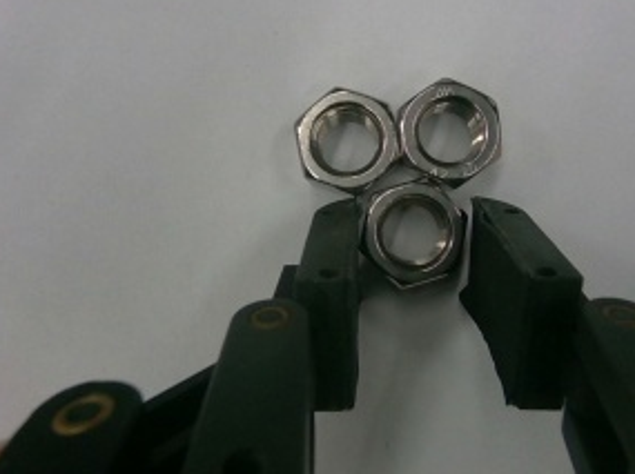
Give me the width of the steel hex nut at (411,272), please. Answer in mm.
Edge to edge, the steel hex nut at (411,272) spans 21 millimeters.

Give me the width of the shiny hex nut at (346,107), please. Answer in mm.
Edge to edge, the shiny hex nut at (346,107) spans 21 millimeters.

